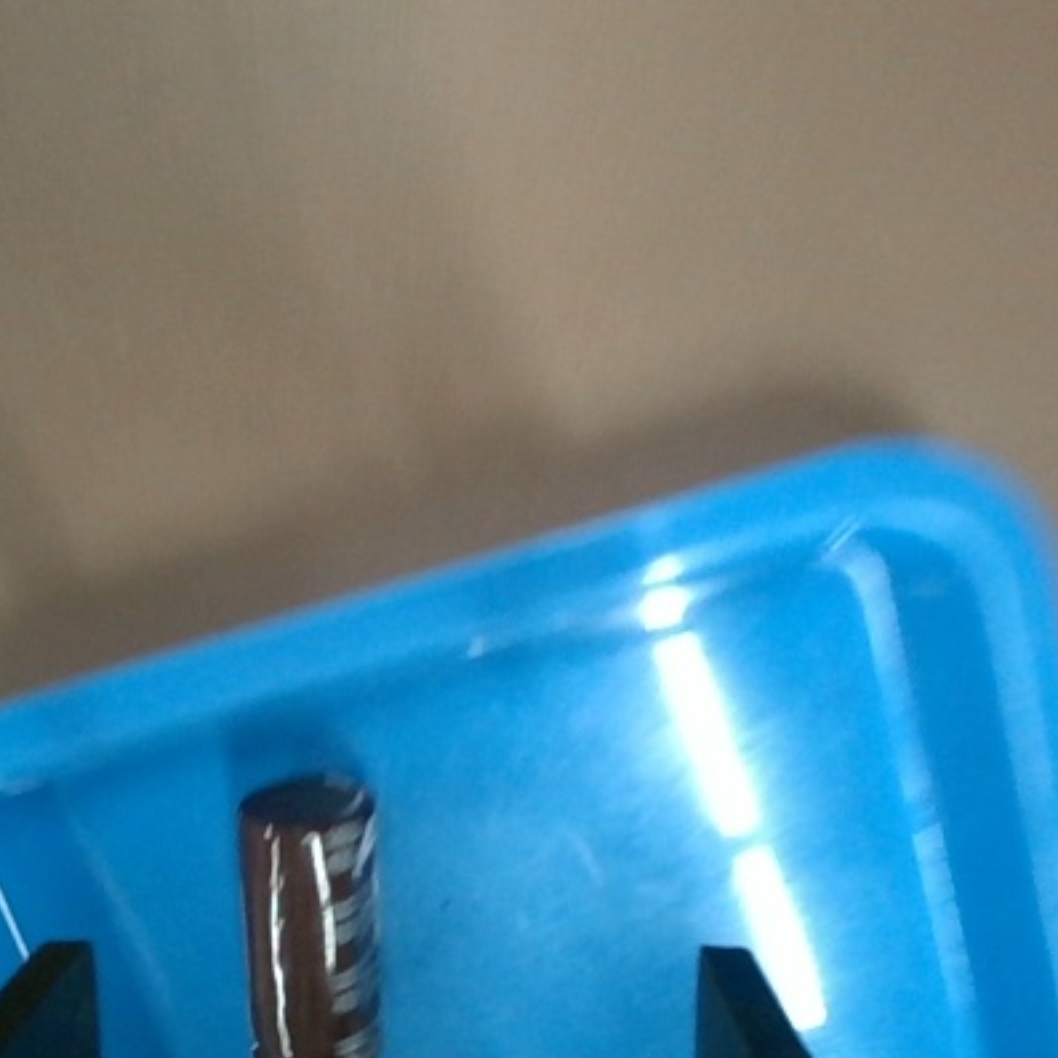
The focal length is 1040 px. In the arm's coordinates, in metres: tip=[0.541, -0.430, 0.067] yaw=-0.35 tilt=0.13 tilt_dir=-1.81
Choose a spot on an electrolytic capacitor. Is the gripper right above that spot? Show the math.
Electrolytic capacitor: at (310, 928)
Spot straight below the gripper: (410, 819)
Gap right in the image: about -0.021 m
Gap up in the image: about -0.013 m
Image right, in the arm's axes = (cos(yaw), sin(yaw)) = (cos(-0.35), sin(-0.35)) = (0.939, -0.343)
Image up, in the arm's axes = (-sin(yaw), cos(yaw)) = (0.343, 0.939)
Move = gap right * image right + gap up * image up = -0.021 * (0.939, -0.343) + (-0.013) * (0.343, 0.939) = (-0.024, -0.005) m
New position = tip + move = (0.541, -0.430) + (-0.024, -0.005) = (0.517, -0.435) m
Distance to move = sqrt((-0.024)^2 + (-0.005)^2) = 0.025 m
Lined up (within 0.02 m)? 0.025 >= 0.02, so no
